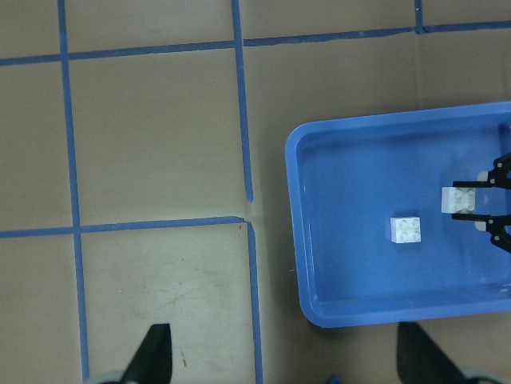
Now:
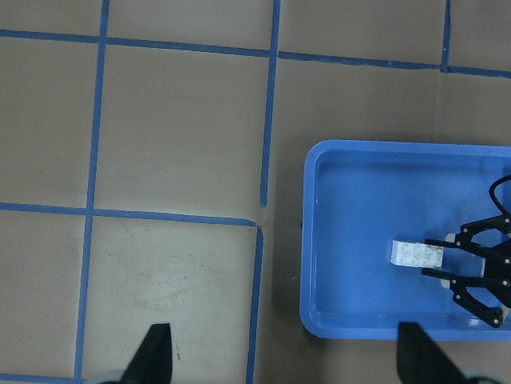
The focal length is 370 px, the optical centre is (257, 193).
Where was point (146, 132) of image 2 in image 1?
[121, 142]
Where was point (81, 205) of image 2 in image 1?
[67, 224]
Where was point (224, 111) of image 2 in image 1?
[197, 109]
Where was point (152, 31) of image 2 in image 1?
[113, 39]
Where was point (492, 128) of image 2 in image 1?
[480, 85]
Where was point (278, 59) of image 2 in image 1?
[244, 48]
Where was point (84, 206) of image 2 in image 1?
[70, 224]
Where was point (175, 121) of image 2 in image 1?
[148, 126]
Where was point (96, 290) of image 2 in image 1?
[94, 307]
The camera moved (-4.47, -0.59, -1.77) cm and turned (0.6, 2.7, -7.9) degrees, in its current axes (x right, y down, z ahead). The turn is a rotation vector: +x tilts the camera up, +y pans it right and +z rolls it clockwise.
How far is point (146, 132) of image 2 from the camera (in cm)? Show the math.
Same point in image 1: (121, 142)
Lens distortion: small
With the camera's turn undone = (121, 142) rotated by (-0.6, -2.7, 7.9) degrees = (109, 125)
Shift in x = 109 - 146 = -37 px
Pixels from centre = 109 - 257 = -148 px
Depth = (focal length × move right - pixels from centre × move ahead) / shift = (370 × (-4.47) - (-148) × (-1.77)) / (-37) = (-1653.9 - 261.96) / (-37) = -1915.86 / (-37) = 51.8 cm
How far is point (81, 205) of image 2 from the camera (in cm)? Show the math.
Same point in image 1: (67, 224)
Lens distortion: small
With the camera's turn undone = (67, 224) rotated by (-0.6, -2.7, 7.9) degrees = (42, 200)
Shift in x = 42 - 81 = -39 px
Pixels from centre = 42 - 257 = -215 px
Depth = (focal length × move right - pixels from centre × move ahead) / shift = (370 × (-4.47) - (-215) × (-1.77)) / (-39) = (-1653.9 - 380.55) / (-39) = -2034.45 / (-39) = 52.2 cm
